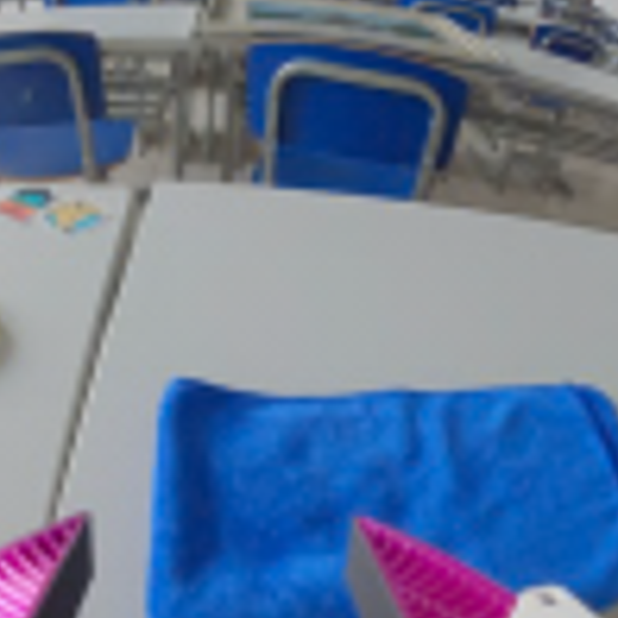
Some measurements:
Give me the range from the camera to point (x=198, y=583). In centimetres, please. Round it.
It's roughly 21 centimetres from the lens.

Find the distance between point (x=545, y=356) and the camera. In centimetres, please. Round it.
About 39 centimetres.

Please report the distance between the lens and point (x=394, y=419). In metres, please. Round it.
I'd estimate 0.31 metres.

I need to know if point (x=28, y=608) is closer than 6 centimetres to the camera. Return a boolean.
False

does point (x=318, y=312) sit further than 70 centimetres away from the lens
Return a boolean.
False

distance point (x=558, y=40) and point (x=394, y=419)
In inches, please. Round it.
roughly 82 inches

